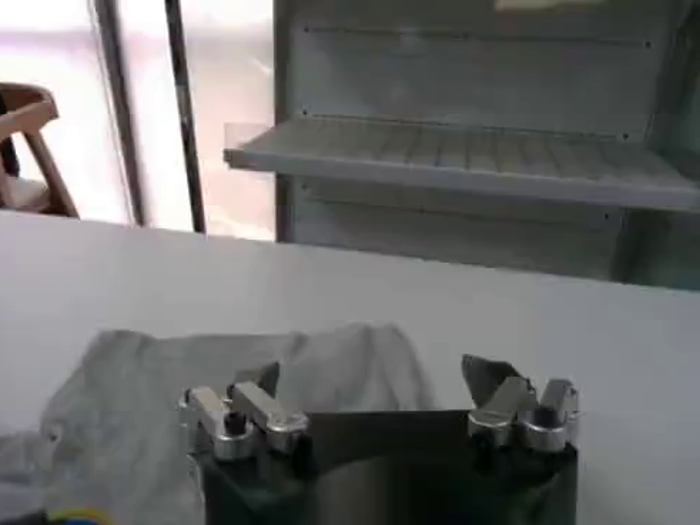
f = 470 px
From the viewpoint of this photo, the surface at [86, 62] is 1.60 metres away.
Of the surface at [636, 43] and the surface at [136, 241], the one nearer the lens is the surface at [136, 241].
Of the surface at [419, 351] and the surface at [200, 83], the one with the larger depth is the surface at [200, 83].
